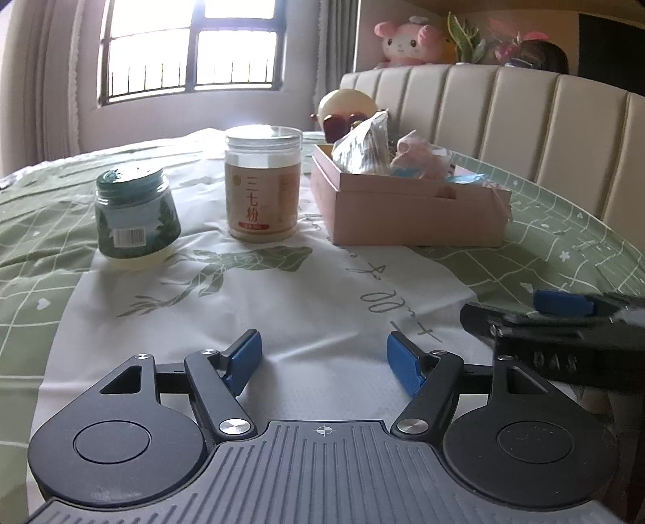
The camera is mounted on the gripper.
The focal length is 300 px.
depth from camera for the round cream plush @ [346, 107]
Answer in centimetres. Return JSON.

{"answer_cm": 93.7}

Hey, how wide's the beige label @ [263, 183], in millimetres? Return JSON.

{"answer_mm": 67}

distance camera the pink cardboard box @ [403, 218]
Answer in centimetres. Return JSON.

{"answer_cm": 26.8}

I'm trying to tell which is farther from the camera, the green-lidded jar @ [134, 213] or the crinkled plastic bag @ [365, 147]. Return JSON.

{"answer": "crinkled plastic bag"}

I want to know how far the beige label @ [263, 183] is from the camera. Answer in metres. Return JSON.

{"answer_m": 0.249}

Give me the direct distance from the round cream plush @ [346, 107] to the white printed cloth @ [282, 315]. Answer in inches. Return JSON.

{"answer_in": 37.5}

